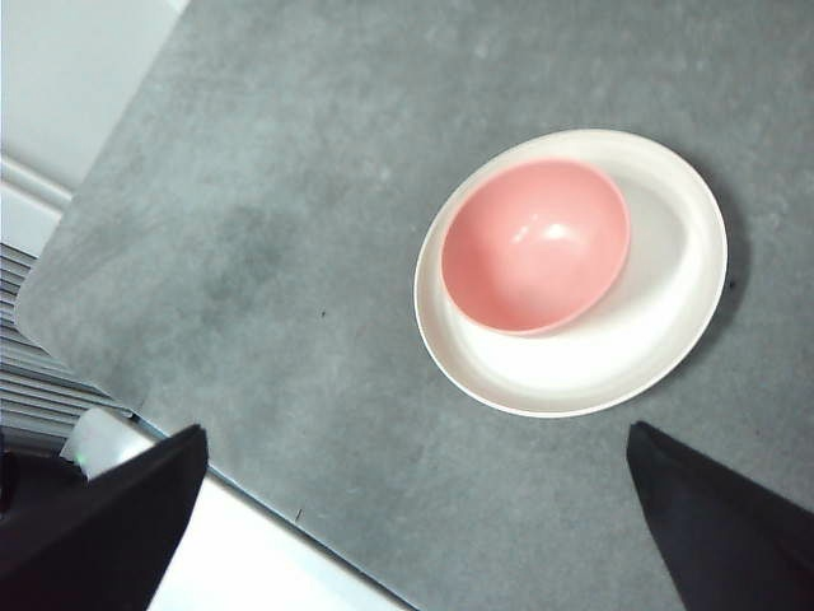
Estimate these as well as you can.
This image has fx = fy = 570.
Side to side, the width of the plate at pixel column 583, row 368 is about 20.0 centimetres.
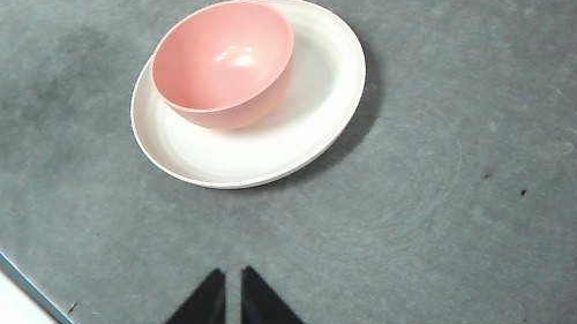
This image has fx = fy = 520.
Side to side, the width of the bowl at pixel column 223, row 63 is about 11.6 centimetres.
